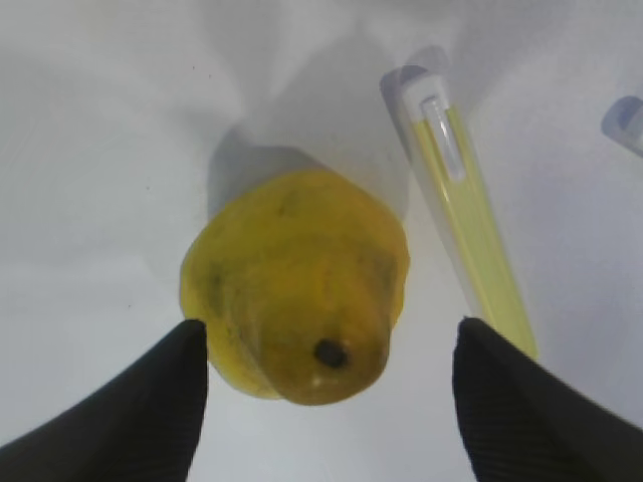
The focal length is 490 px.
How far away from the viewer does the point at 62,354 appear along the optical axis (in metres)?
0.21

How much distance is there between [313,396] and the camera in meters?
0.11

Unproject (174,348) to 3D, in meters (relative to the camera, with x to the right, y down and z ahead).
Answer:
(-0.030, 0.025, 0.100)

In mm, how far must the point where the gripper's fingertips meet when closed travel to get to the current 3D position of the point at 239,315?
25

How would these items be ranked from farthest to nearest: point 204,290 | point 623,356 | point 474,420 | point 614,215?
1. point 623,356
2. point 614,215
3. point 204,290
4. point 474,420

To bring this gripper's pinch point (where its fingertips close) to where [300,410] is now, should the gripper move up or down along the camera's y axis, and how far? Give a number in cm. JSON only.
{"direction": "down", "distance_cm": 5.1}

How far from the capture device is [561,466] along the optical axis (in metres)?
0.07

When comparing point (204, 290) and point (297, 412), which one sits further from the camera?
point (297, 412)

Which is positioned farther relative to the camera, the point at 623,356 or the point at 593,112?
the point at 623,356

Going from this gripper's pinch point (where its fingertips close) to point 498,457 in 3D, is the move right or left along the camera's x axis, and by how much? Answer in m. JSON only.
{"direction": "right", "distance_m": 0.031}

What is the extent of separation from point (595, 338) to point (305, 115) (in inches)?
5.96

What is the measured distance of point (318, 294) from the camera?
11.3 centimetres

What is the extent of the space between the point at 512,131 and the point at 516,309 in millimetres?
71

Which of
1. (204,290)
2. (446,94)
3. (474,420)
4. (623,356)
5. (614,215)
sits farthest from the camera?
(623,356)

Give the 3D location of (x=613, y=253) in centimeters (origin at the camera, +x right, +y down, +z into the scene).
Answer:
(11.2, 1.1, 19.3)

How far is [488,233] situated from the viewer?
182 millimetres

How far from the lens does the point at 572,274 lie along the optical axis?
7.72 inches

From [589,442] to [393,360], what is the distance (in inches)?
5.69

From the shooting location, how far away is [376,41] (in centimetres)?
16.2

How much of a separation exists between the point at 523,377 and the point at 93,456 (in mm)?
71

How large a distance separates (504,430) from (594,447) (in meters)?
0.02

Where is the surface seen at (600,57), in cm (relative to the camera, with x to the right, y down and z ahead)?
(9.2, -5.5, 16.5)

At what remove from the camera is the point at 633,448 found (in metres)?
0.07

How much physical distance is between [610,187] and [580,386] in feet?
0.30

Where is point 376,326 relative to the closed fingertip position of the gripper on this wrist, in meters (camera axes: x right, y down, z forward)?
(0.010, -0.008, -0.008)

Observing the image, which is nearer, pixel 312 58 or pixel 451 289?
pixel 312 58

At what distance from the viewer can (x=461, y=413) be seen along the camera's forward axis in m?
0.12
